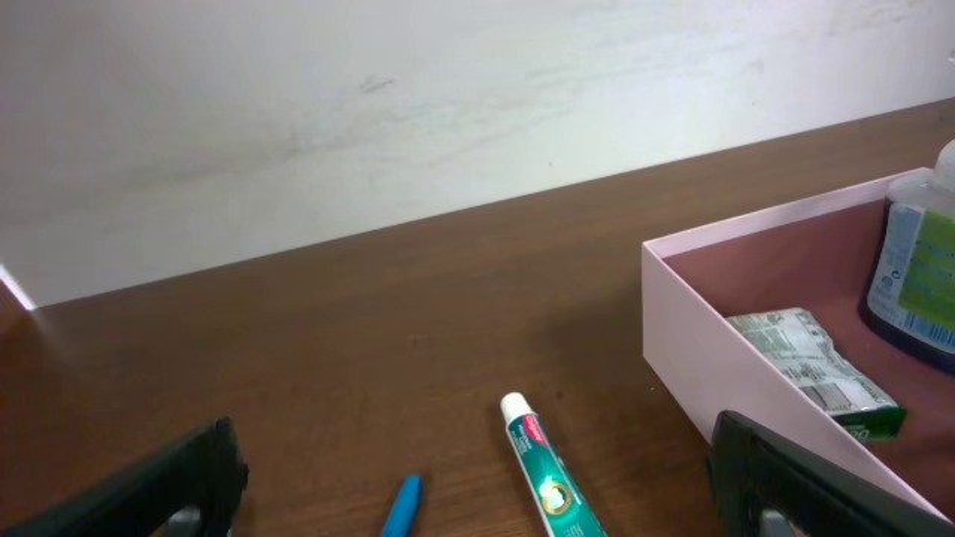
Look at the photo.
Which would be the incorrect pick if the instruction was 'take the one on the left in this view', the toothpaste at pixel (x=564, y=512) or the green-and-white Dettol soap pack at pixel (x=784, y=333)?
Answer:
The green-and-white Dettol soap pack
In this photo, which way should my eyes move to go from the toothpaste to the green-and-white Dettol soap pack, left or right?
Answer:
Right
